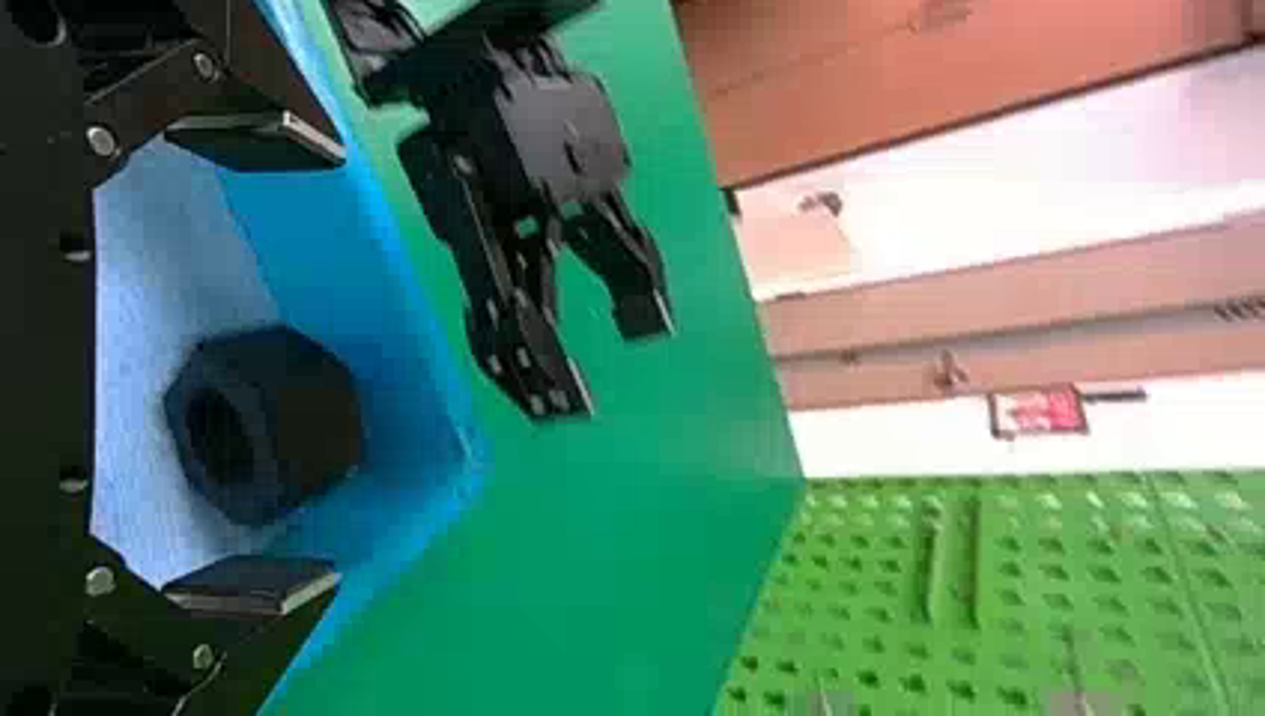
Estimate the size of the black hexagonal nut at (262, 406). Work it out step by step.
Real size ≈ 10.2 cm
Endpoints: (238, 333), (296, 509)
Apparent size = √((296 - 238)² + (509 - 333)²) = 185 px
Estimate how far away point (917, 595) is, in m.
0.844
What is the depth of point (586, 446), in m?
0.638
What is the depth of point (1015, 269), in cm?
215.3
